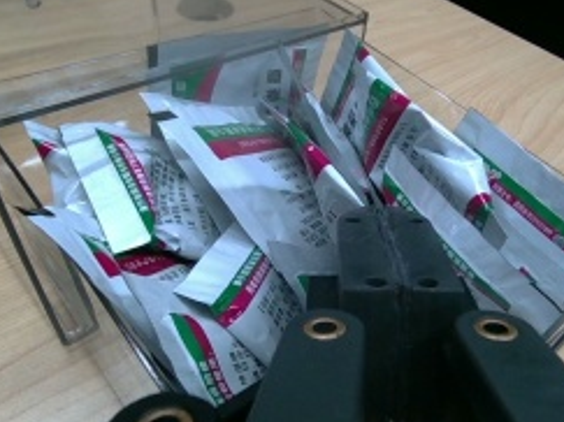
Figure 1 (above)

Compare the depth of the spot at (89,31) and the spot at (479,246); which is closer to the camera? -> When the spot at (89,31) and the spot at (479,246) are compared by distance to the camera, the closer is the spot at (479,246).
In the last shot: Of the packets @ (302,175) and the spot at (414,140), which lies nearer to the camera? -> Out of the packets @ (302,175) and the spot at (414,140), closest to the camera is the spot at (414,140).
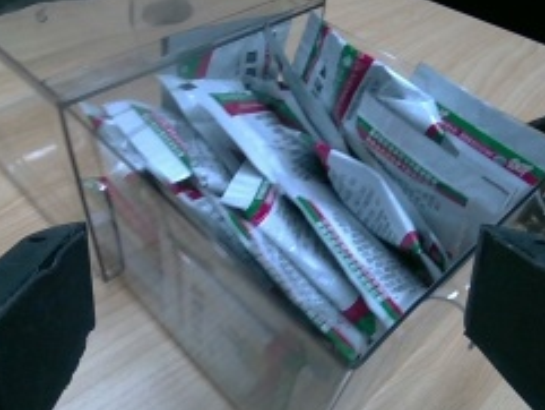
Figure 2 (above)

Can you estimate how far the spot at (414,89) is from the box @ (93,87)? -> The spot at (414,89) lies at a distance from the box @ (93,87) of about 128 mm.
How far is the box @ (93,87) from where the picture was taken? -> In camera coordinates, the box @ (93,87) has a depth of 187 mm.
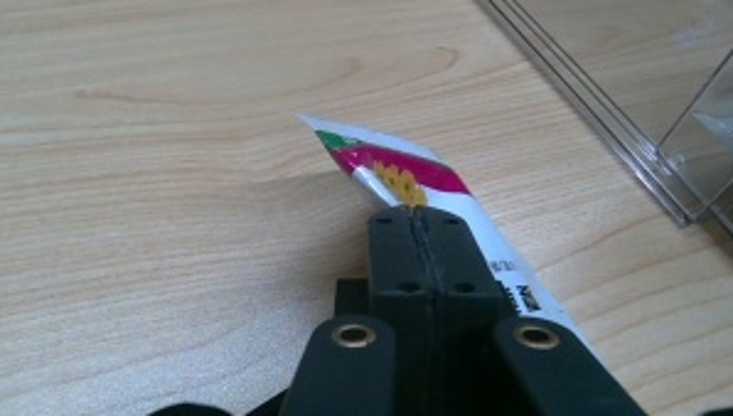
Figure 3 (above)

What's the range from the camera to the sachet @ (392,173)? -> The distance between the lens and the sachet @ (392,173) is 136 mm.
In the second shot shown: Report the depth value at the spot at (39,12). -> From the lens, the spot at (39,12) is about 307 mm away.
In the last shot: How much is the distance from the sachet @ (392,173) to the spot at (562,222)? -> The distance from the sachet @ (392,173) to the spot at (562,222) is 65 mm.
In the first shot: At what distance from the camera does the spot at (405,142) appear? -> The distance from the camera to the spot at (405,142) comes out to 164 mm.
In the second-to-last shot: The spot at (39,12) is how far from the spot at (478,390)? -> The 3D distance between the spot at (478,390) and the spot at (39,12) comes to 330 mm.
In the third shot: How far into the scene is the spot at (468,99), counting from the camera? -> From where the picture was taken, the spot at (468,99) is about 200 mm away.
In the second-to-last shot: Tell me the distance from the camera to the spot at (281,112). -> The estimated depth of the spot at (281,112) from the camera is 234 mm.
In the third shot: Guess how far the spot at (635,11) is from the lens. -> The spot at (635,11) sits 259 mm from the camera.
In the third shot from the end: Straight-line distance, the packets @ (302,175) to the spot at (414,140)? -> From the packets @ (302,175) to the spot at (414,140) it is 45 mm.
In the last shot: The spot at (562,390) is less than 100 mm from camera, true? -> yes
